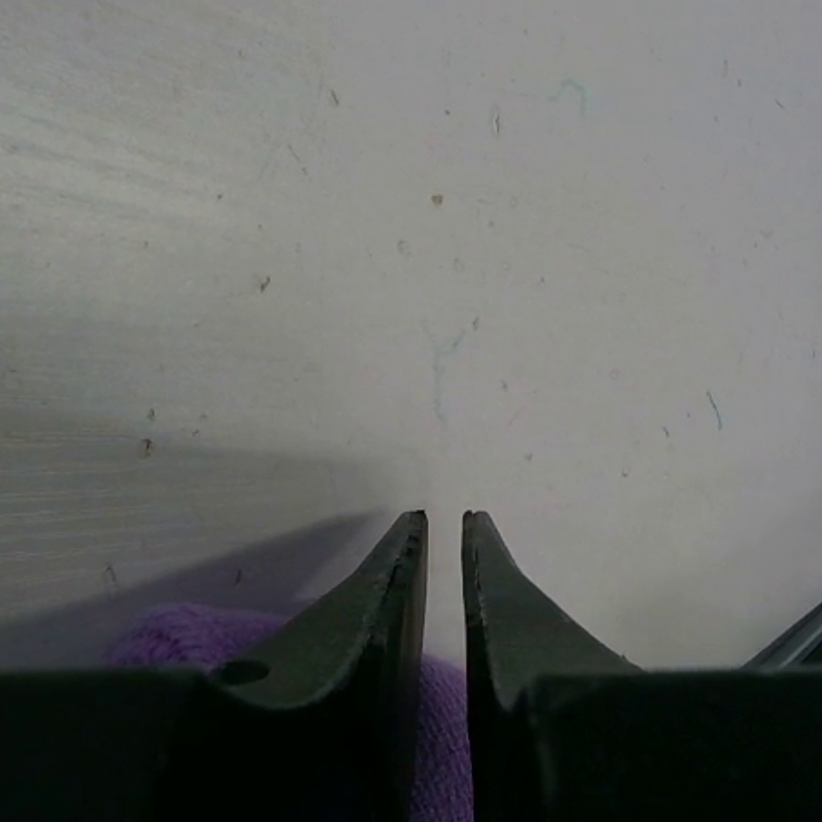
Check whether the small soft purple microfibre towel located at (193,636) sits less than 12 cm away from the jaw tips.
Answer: Yes
